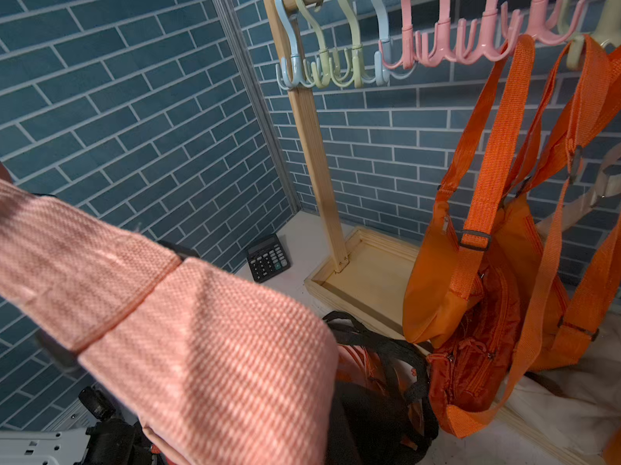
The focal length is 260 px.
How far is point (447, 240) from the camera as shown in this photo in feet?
1.59

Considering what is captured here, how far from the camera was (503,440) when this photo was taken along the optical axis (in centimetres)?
39.9

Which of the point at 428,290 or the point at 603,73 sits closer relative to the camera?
the point at 603,73

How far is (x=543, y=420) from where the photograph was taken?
31.9 centimetres

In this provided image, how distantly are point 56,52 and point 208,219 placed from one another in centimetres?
44.5

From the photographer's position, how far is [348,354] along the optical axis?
521 mm

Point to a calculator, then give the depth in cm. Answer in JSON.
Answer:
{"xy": [267, 258], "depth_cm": 82.4}

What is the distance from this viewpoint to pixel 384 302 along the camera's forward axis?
0.62 meters

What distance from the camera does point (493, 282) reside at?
434 mm

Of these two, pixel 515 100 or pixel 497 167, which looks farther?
pixel 497 167

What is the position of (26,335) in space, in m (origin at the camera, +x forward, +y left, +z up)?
(0.557, 0.612, -0.207)

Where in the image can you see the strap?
[177, 322]

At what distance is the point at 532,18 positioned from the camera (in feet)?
0.81

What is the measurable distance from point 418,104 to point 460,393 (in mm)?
487

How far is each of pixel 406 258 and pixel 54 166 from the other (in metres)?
0.82

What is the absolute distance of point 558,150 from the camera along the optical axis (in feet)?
1.00

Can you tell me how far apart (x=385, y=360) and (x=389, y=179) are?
42.1 cm

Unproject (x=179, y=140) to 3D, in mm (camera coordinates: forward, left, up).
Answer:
(696, 345, 224)

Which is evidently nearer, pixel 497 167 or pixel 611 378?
pixel 497 167
